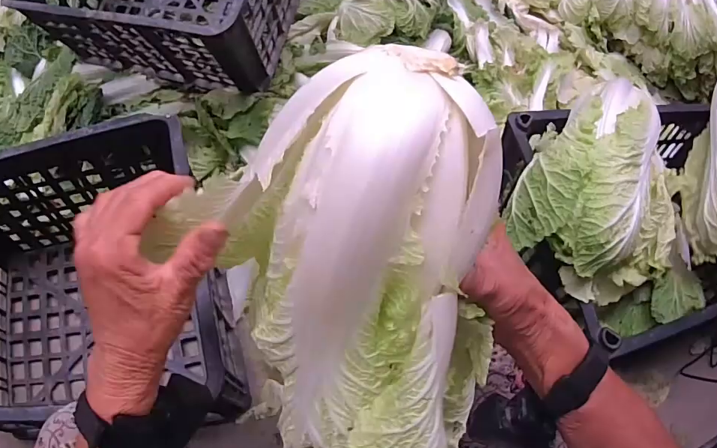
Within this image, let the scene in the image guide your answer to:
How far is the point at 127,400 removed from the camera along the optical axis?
230mm

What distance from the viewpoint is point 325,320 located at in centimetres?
22.0

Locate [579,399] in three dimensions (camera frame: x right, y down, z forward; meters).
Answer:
(0.154, 0.124, 0.278)

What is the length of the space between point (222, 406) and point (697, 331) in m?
0.858

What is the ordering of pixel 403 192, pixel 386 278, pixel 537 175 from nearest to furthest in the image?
pixel 403 192
pixel 386 278
pixel 537 175

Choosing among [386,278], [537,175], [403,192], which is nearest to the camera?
[403,192]

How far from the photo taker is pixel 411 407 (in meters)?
0.216

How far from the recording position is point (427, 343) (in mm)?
210

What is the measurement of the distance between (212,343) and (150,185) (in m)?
0.226

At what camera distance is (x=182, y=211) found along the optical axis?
0.248 m

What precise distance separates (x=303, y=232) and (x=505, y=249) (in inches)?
5.33

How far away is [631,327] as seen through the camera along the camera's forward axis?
1.808 feet

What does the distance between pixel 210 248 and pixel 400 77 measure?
131mm

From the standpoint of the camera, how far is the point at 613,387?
275mm

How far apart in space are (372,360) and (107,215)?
165 millimetres

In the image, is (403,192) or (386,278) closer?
(403,192)

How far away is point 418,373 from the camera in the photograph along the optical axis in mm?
214

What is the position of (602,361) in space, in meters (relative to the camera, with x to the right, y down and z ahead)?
(0.168, 0.097, 0.276)

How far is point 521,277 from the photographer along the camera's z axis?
0.862 feet

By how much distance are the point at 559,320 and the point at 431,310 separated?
0.125m

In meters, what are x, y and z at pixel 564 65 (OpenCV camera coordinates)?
(0.481, -0.355, 0.943)
